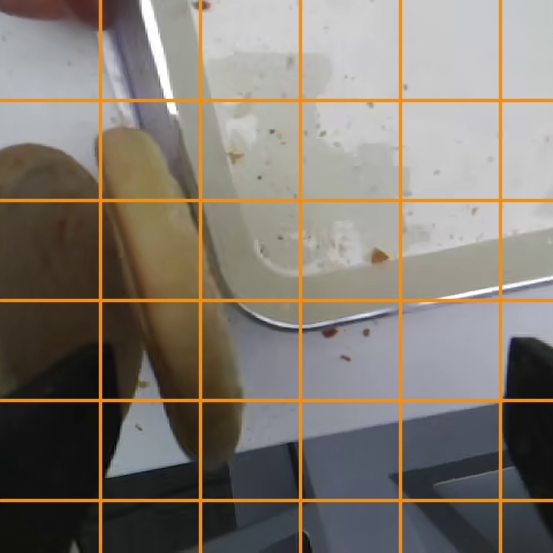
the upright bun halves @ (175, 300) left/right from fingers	left by 28 millimeters
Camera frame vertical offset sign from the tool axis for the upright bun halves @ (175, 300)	up
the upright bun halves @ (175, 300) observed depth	112 millimeters
